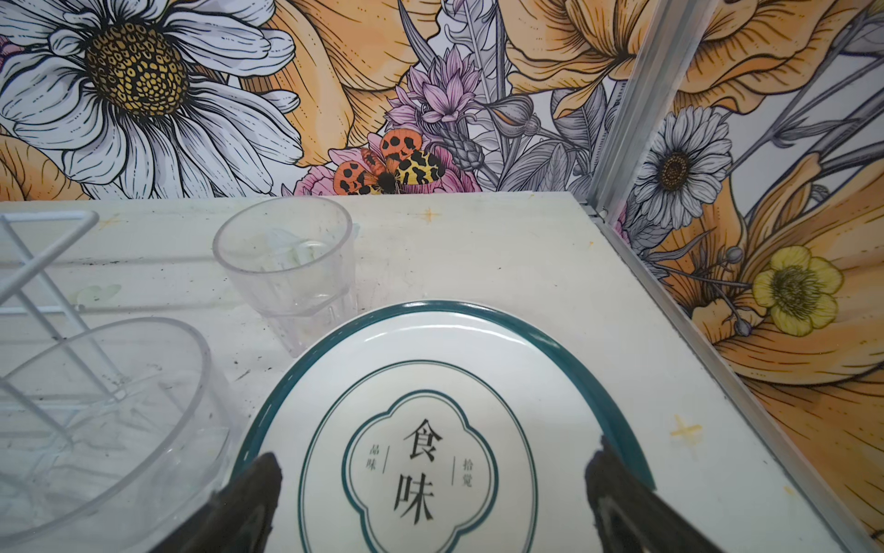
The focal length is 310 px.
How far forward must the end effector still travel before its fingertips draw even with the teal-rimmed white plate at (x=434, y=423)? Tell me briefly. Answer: Estimated 63 millimeters.
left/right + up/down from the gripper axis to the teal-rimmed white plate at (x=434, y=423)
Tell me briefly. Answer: Move the gripper 2 millimeters right and 51 millimeters down.
